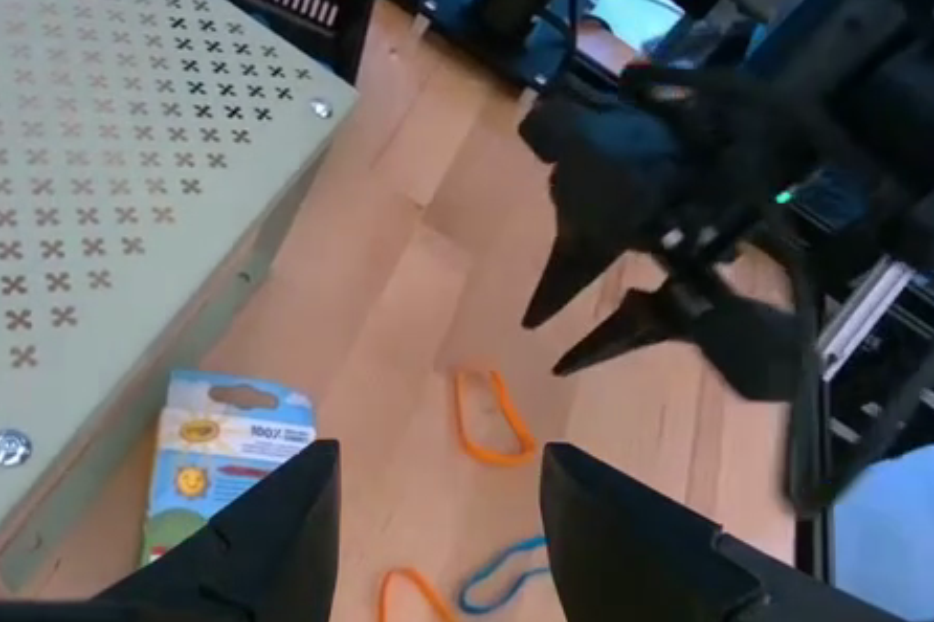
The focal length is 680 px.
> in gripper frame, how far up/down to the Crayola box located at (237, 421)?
3.2 in down
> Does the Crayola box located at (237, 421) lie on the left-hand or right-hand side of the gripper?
left
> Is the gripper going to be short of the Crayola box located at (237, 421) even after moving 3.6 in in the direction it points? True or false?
true
